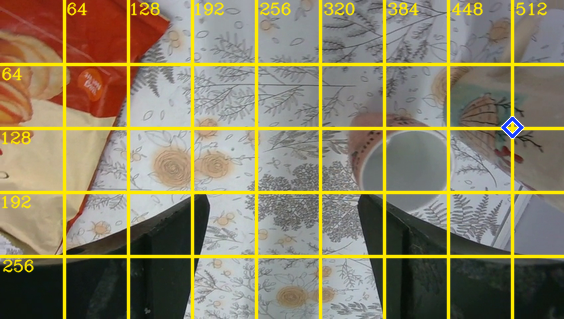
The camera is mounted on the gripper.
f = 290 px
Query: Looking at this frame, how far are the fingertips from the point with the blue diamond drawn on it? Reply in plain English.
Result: 15.9 cm, roughly.
